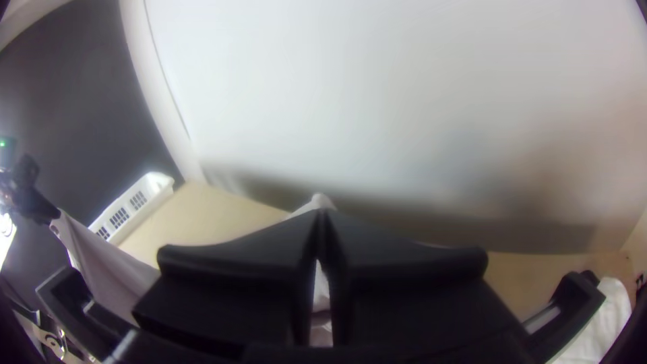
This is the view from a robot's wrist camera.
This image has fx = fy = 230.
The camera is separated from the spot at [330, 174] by 62.0cm.
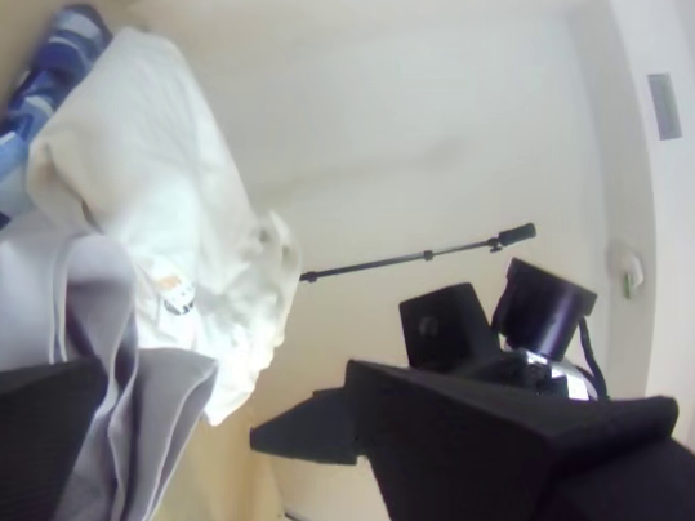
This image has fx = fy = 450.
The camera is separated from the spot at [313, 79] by 160.7cm.
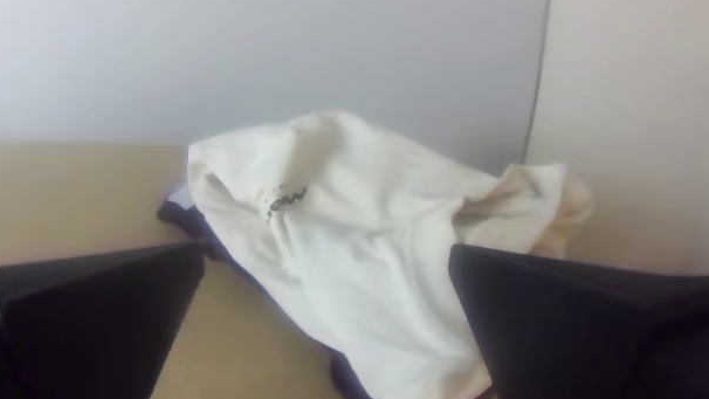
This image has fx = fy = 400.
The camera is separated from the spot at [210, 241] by 31.9cm.
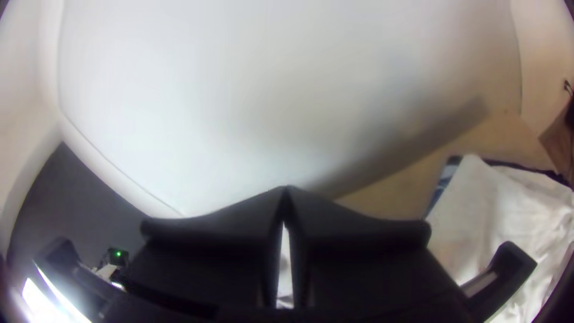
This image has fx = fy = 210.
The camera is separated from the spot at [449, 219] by 19.2cm.
